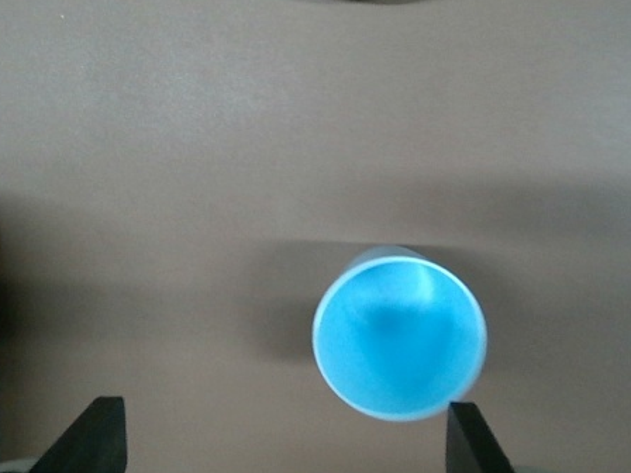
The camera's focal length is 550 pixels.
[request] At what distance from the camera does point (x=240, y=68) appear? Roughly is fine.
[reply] Its depth is about 31 centimeters.
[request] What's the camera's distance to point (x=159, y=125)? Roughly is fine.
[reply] 32 centimeters or so.
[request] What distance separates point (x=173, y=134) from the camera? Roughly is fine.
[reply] That's 32 centimeters.
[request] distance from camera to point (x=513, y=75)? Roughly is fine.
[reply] That's 30 centimeters.
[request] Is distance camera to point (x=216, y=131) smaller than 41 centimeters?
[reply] yep
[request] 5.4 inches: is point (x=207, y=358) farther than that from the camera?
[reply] yep
